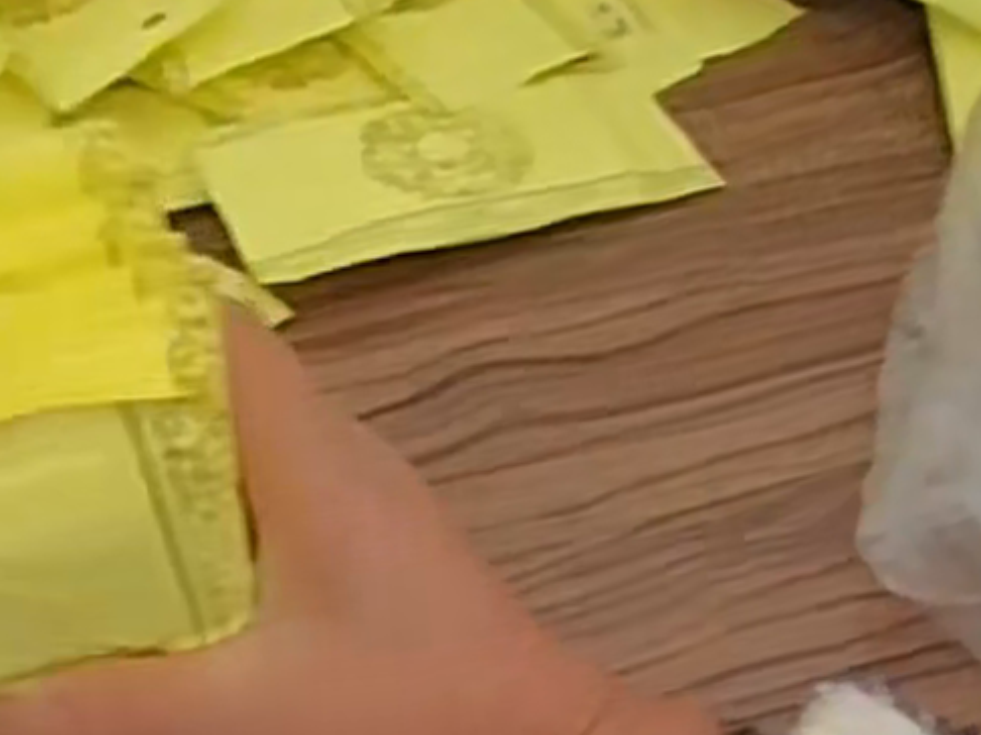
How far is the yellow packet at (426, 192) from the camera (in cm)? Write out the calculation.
Edges: (219, 219), (671, 120)
Actual size ≈ 16.5 cm
Size in the image = √((671 - 219)² + (219 - 120)²) = 463 px
Focal length ≈ 1580 px
Distance from the camera = focal length × actual size / size in the image = 1580 × 16.5 / 463 = 56.3 cm
